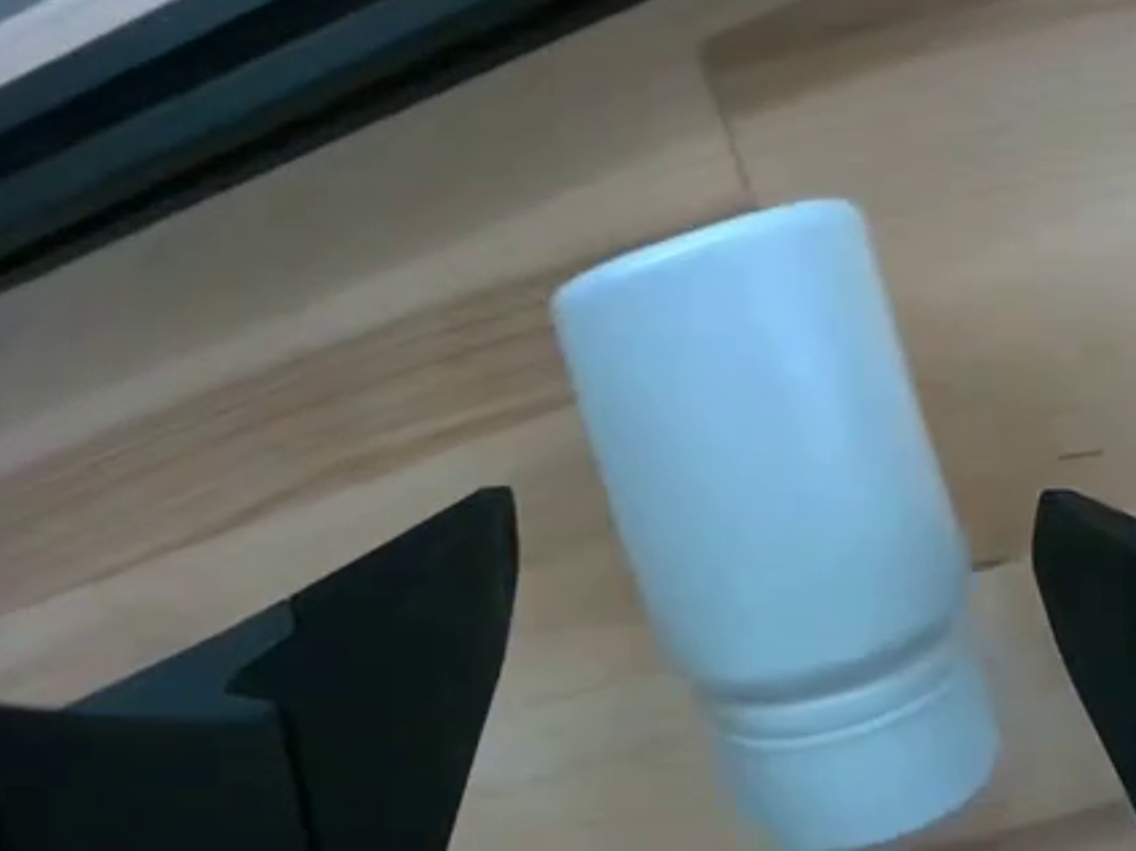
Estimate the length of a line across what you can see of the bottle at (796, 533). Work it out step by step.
Actual size ~ 4.1 cm
Opposite edges: (636, 585), (946, 486)
Size in the image = sqrt((946 - 636)**2 + (585 - 486)**2) = 325 px
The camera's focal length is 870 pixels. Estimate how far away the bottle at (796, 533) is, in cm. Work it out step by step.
Depth = focal length * actual size / size in the image = 870 * 4.1 / 325 = 11.0 cm
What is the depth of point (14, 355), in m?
0.15
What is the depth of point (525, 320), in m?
0.14
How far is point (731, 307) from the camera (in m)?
0.10
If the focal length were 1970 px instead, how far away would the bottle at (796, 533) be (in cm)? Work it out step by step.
Depth = focal length * actual size / size in the image = 1970 * 4.1 / 325 = 24.9 cm
